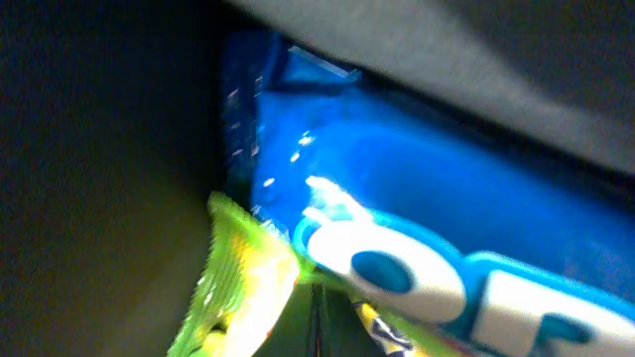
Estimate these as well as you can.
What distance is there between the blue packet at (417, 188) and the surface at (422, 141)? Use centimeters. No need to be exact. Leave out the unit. 1
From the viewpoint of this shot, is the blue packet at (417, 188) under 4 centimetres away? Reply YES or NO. NO
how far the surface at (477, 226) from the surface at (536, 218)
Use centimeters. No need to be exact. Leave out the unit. 1
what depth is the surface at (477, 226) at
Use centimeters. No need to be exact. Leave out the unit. 7
